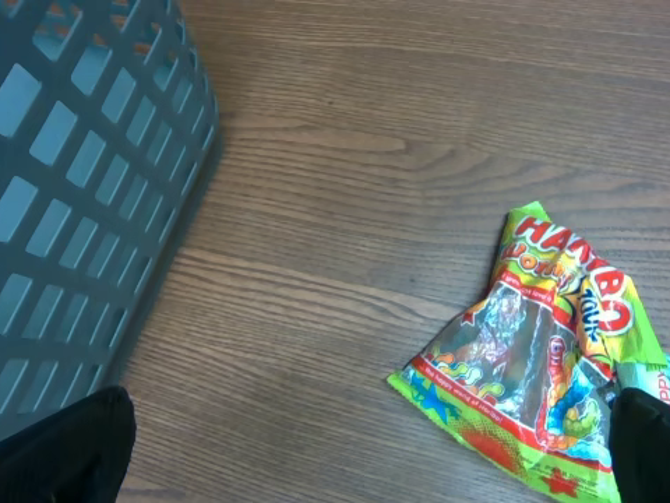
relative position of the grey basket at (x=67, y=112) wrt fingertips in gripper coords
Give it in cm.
left by 13.1 centimetres; up by 4.1 centimetres; forward by 13.3 centimetres
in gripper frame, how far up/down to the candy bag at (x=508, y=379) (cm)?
down by 11.2 centimetres
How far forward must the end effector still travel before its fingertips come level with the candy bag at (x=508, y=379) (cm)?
13.6 centimetres
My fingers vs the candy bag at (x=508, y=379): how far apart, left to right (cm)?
right by 8.4 centimetres
